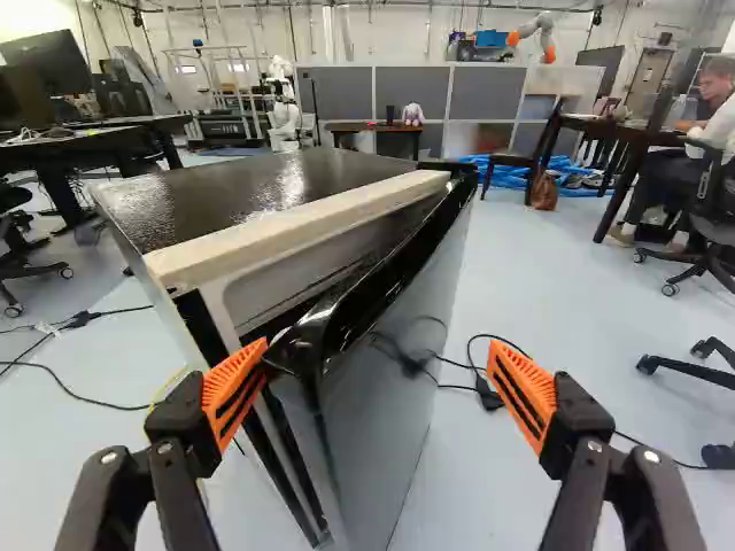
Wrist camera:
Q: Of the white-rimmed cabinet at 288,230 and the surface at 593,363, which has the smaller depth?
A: The white-rimmed cabinet at 288,230.
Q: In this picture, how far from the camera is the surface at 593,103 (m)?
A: 3.208 m.
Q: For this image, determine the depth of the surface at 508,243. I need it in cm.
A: 205.5 cm.
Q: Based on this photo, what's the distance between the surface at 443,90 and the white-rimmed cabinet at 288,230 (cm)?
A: 364.2 cm.
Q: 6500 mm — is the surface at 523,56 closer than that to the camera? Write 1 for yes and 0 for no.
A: 1
